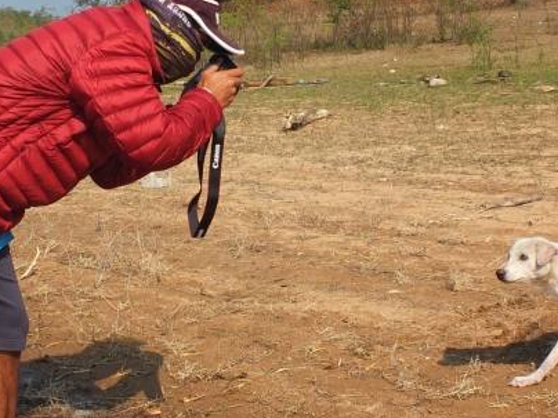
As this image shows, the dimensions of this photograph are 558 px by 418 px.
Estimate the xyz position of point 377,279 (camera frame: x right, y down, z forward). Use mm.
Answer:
(666, 475, 7070)

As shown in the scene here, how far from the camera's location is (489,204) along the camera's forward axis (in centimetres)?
873

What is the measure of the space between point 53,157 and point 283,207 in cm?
556

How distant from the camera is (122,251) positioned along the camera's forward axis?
8224 mm

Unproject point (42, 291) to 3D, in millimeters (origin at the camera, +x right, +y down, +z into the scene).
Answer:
(-1732, 605, 7588)

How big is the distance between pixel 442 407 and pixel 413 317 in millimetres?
1278

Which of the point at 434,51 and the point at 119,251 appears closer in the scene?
the point at 119,251

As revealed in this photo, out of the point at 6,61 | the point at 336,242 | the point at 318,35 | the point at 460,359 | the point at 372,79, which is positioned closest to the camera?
the point at 6,61

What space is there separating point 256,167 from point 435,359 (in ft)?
18.8

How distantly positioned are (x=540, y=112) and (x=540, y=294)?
609cm

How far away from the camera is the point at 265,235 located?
8380 millimetres

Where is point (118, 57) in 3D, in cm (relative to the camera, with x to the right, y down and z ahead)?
(-57, -53, 364)

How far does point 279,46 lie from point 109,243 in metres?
14.6

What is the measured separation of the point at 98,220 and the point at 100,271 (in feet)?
5.56

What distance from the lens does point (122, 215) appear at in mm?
9527

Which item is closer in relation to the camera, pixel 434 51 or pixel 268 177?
pixel 268 177

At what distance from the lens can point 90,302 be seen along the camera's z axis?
7.22 metres

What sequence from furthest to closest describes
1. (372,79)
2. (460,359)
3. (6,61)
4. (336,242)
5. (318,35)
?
(318,35) > (372,79) > (336,242) > (460,359) > (6,61)

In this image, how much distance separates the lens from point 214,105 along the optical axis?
12.9 feet

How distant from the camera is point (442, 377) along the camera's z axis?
542 centimetres

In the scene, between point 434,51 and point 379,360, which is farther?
point 434,51

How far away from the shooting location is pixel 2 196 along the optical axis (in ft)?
12.3

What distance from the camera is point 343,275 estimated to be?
23.7 ft
